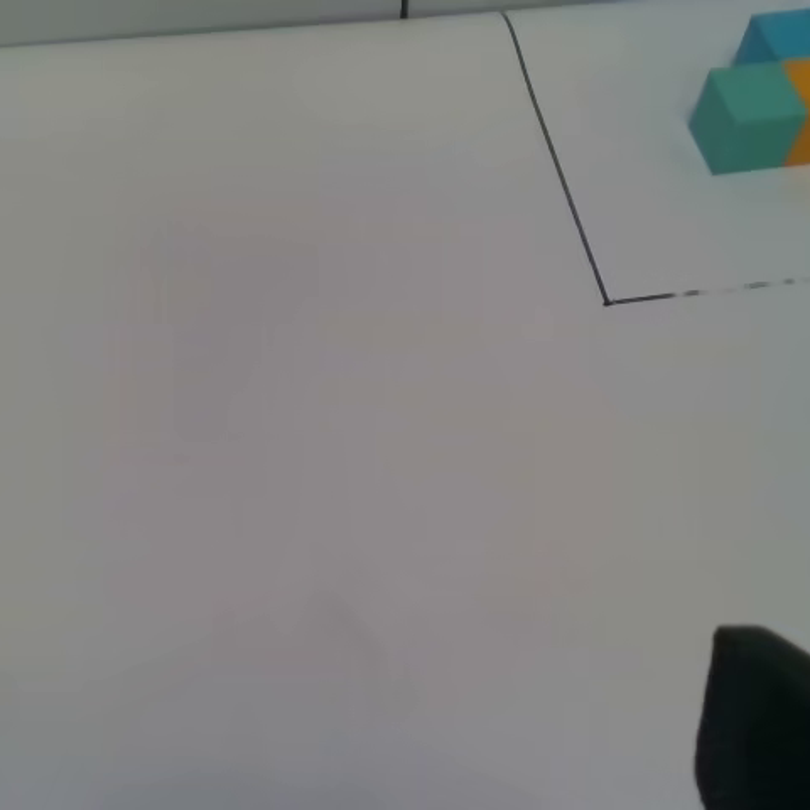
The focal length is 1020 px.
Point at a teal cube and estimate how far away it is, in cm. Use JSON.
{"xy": [748, 117], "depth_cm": 50.7}
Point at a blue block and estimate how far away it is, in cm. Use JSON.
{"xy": [782, 34], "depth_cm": 53.2}
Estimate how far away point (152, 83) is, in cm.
57.2
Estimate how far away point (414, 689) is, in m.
0.395
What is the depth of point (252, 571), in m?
0.421
